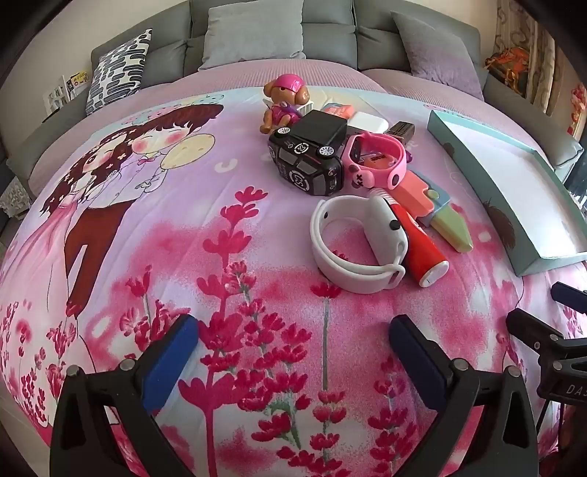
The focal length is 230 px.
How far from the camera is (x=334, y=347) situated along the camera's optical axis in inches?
3.85

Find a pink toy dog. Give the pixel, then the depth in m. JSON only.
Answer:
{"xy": [282, 102], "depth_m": 0.180}

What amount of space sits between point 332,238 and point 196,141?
19.5 centimetres

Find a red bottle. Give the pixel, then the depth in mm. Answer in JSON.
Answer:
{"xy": [418, 243], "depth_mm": 106}

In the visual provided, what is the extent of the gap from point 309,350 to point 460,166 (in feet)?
0.779

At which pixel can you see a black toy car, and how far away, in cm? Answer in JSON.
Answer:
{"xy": [306, 161], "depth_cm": 14.3}

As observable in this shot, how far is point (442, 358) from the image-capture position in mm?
64

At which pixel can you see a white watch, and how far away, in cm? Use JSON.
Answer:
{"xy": [357, 243], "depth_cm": 13.3}

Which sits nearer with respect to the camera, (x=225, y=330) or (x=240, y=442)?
(x=240, y=442)

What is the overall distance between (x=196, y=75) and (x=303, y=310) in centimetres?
81.1

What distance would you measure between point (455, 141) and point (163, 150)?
1.082 feet

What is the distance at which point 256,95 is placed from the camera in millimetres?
294

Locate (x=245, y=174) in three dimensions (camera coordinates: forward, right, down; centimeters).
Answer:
(17.3, -3.9, -6.4)

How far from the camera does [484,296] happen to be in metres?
0.106

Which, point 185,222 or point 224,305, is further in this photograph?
point 185,222

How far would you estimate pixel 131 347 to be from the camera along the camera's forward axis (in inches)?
3.73

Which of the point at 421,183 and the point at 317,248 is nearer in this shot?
the point at 317,248

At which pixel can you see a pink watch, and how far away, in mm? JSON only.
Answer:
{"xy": [374, 156], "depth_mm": 162}

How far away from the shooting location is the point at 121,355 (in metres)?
0.091

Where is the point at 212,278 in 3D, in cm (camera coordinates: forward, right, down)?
(12.0, -4.4, 1.4)

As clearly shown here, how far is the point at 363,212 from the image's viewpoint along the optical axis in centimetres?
13.1

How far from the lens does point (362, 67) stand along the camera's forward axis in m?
0.699
